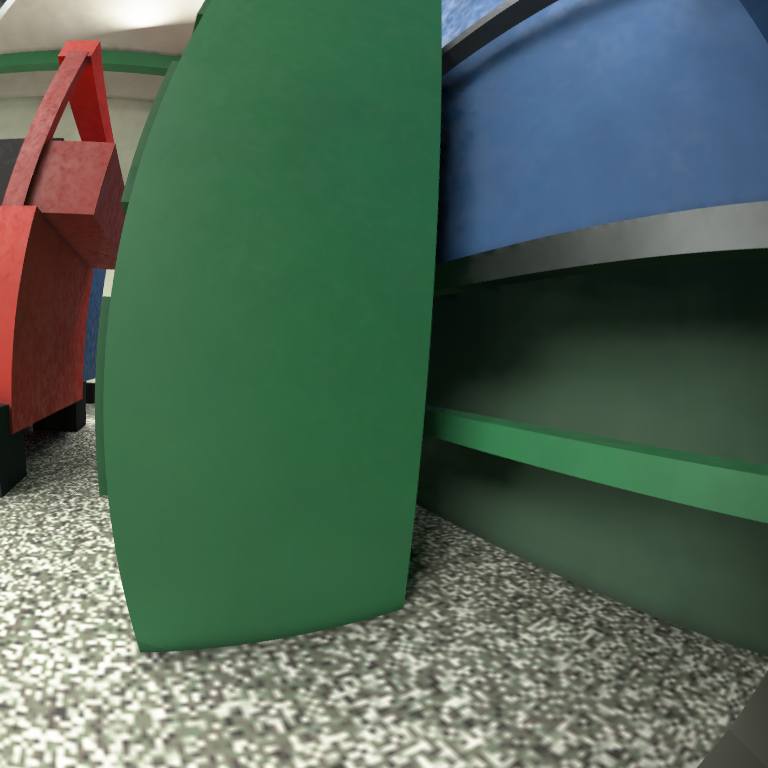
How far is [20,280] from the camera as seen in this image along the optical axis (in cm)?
78.9

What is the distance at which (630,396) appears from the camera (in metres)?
0.678

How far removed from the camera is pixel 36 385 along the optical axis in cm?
102.5

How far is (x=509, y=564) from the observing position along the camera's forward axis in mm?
856

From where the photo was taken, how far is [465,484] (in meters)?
1.099

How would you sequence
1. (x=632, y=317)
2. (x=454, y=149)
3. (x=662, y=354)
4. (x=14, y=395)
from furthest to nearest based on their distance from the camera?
(x=14, y=395) → (x=454, y=149) → (x=632, y=317) → (x=662, y=354)

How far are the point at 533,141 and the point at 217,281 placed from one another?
600 millimetres

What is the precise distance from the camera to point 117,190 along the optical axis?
118.8 cm

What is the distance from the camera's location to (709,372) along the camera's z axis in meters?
0.525

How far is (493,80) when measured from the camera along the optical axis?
63.2 cm

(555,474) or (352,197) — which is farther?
(555,474)

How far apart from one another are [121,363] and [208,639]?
0.445m

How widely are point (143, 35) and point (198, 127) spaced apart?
4.716 meters

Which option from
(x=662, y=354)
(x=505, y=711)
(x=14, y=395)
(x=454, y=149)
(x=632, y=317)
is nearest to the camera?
(x=505, y=711)

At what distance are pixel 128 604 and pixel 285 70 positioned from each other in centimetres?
87.4

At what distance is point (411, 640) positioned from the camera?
55.9 cm

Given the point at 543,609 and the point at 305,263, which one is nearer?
the point at 305,263

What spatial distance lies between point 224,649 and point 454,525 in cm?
81.0

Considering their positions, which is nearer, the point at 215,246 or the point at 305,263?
the point at 215,246

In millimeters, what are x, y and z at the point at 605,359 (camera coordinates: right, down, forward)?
(491, -54, 734)

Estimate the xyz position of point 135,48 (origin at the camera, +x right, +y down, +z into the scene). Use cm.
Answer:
(-293.2, -395.8, 244.8)

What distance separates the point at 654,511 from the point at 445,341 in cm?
81.4

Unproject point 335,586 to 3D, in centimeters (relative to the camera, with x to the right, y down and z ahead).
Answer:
(-8.3, 34.7, 57.8)
